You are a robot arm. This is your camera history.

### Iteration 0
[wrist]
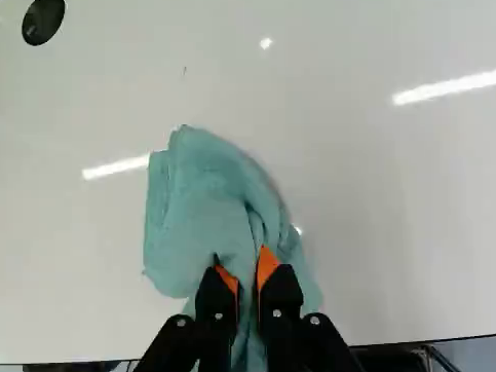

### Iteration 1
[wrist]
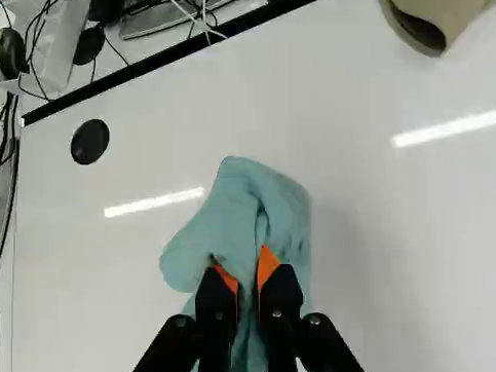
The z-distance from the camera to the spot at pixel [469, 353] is 23.1 cm.
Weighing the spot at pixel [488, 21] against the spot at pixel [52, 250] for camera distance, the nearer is the spot at pixel [488, 21].
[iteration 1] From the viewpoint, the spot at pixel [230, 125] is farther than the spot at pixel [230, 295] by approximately 26.9 cm.
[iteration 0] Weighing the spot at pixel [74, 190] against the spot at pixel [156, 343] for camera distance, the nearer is the spot at pixel [156, 343].
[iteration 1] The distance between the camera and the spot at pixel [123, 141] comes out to 44.2 cm.
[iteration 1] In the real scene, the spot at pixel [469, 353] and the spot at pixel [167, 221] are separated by 39.8 cm, point to point.
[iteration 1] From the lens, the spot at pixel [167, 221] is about 37.1 cm away.
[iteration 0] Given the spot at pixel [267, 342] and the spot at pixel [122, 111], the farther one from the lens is the spot at pixel [122, 111].
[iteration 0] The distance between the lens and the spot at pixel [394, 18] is 26.4 cm.
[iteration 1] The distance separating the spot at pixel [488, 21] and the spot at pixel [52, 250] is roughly 73.8 cm.
